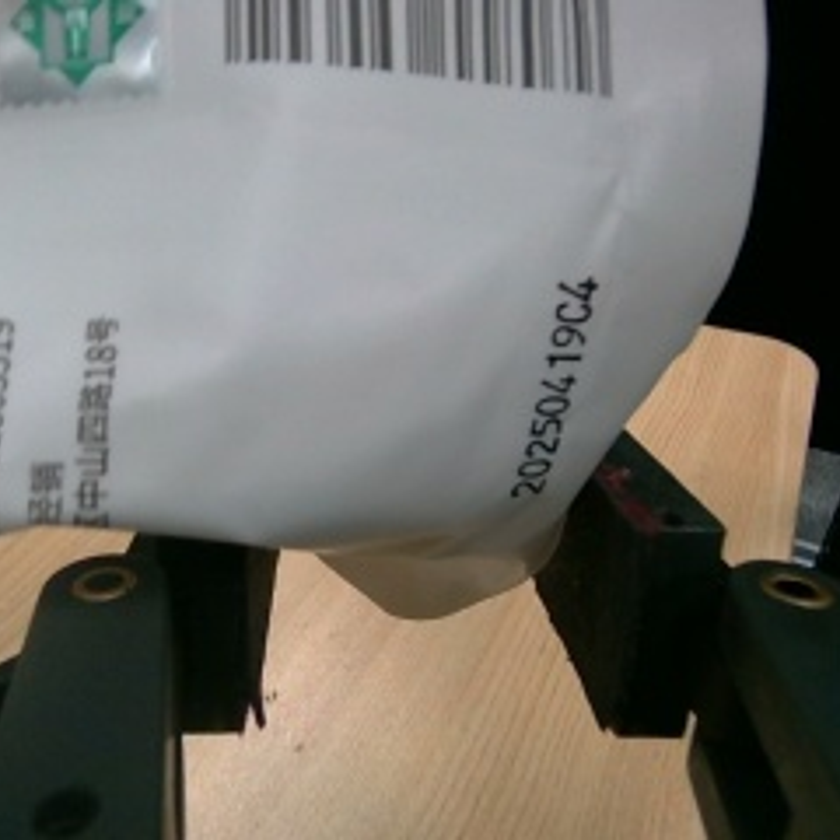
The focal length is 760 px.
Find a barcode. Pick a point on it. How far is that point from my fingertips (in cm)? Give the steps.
Where the fingertips would meet: at (394, 471), depth ≈ 11.4 cm
Barcode: at (533, 43), depth ≈ 5.5 cm
Forward = object depth − fingertip depth = 5.5 − 11.4 = -5.9 cm
Right of the fingertips ≈ 0.5 cm
Down from the fingertips ≈ -3.5 cm
Straight-line distance = √(forward² + right² + down²) = √((-5.9)² + 0.5² + (-3.5)²) = 6.9 cm
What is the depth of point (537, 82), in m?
0.06
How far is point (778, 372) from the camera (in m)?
0.31
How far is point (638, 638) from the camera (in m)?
0.07
